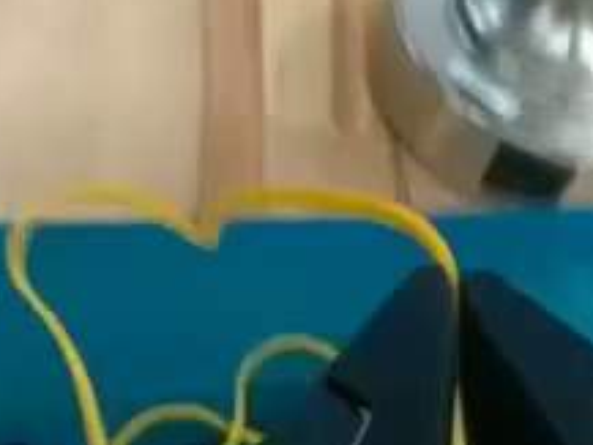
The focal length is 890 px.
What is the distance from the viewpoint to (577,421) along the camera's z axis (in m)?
0.068

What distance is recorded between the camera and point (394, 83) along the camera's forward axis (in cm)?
31.0

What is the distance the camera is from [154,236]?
0.656ft

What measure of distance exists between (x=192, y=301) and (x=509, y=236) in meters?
0.080

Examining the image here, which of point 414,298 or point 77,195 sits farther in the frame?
point 77,195

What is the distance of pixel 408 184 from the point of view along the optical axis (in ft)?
1.003

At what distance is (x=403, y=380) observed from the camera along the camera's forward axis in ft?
0.247

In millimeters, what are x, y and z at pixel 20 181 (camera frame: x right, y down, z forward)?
(-82, -13, 276)

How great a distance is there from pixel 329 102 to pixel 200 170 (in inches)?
2.29

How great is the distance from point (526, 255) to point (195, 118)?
12.7 centimetres

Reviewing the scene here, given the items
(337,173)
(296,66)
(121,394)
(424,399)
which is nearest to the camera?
(424,399)

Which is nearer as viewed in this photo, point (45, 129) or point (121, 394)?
point (121, 394)

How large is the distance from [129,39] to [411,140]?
10.6 centimetres

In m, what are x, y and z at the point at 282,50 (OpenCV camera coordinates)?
(-0.004, -0.064, 0.331)

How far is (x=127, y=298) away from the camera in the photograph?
21.2 cm

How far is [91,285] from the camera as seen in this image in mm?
205

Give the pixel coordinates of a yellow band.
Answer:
(293,345)

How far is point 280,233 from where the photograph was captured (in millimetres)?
207
